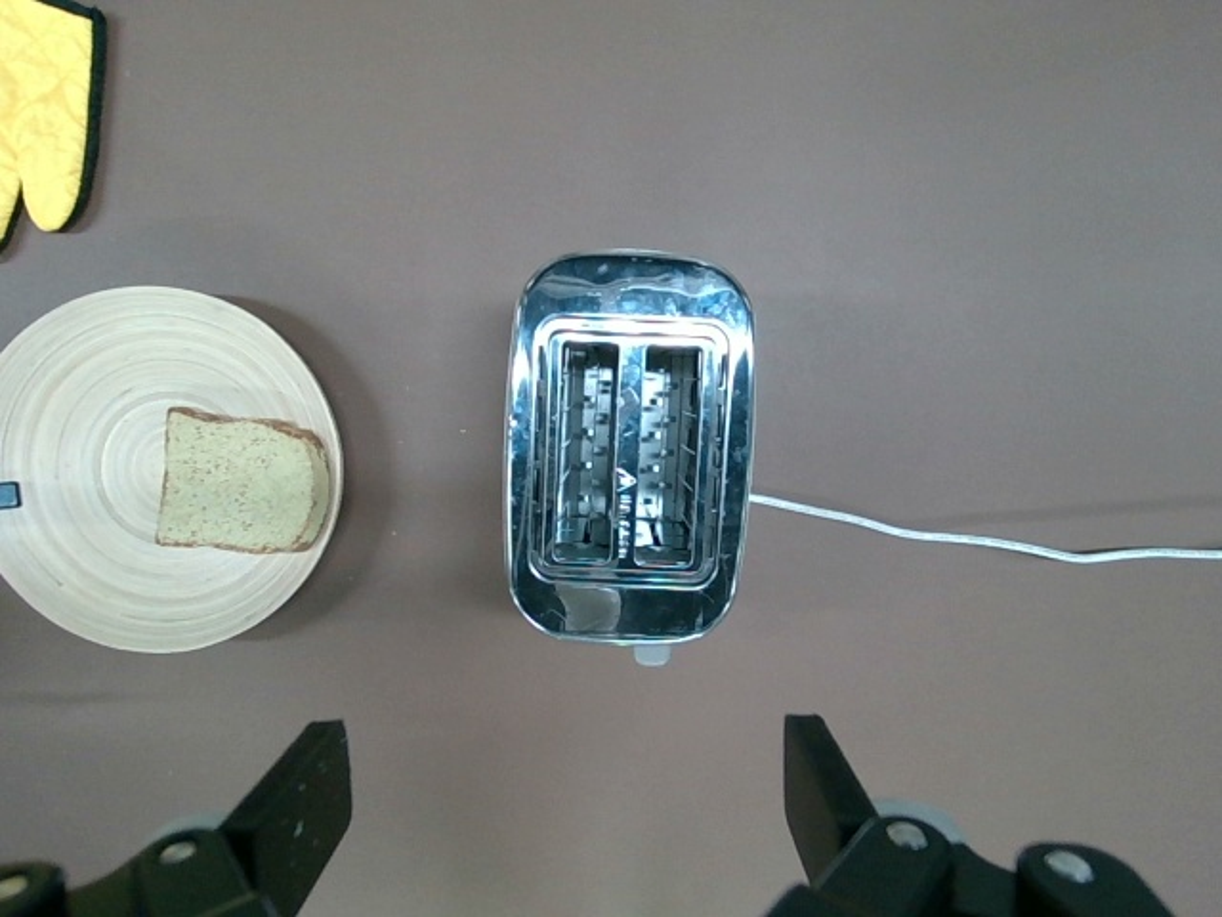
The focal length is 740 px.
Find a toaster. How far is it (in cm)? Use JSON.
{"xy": [631, 469], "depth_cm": 46.5}
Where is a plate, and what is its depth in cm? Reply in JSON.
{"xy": [96, 554], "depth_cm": 64.7}
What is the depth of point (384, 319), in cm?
63.5
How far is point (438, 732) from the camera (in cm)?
67.2
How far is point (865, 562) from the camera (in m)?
0.653
